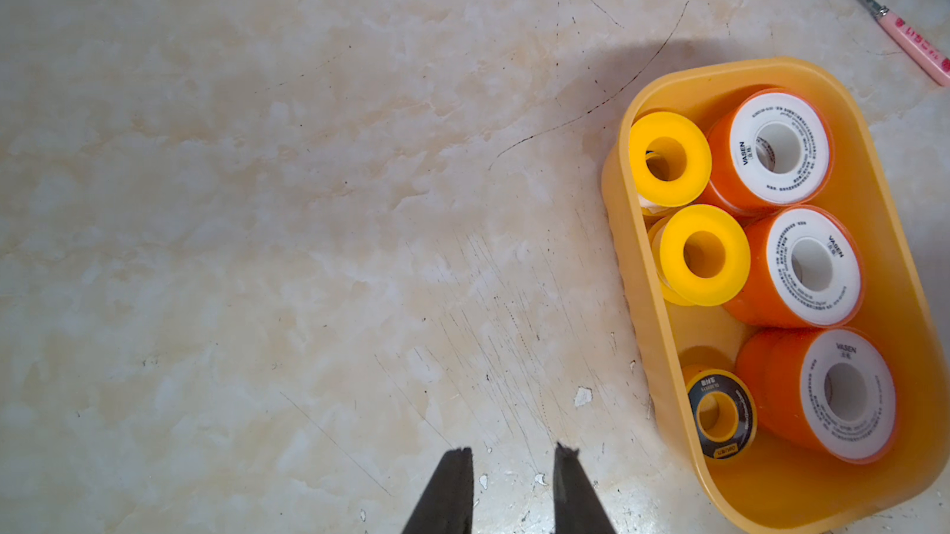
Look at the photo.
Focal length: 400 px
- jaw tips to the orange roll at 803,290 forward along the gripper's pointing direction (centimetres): 13.3
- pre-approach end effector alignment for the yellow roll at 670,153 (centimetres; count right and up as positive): [10.7, 2.7]
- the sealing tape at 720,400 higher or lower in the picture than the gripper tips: higher
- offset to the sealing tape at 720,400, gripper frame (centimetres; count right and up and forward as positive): [13.8, -10.4, 12.2]
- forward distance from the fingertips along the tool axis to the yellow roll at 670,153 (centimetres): 19.1
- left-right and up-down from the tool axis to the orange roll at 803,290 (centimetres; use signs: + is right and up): [17.5, -3.4]
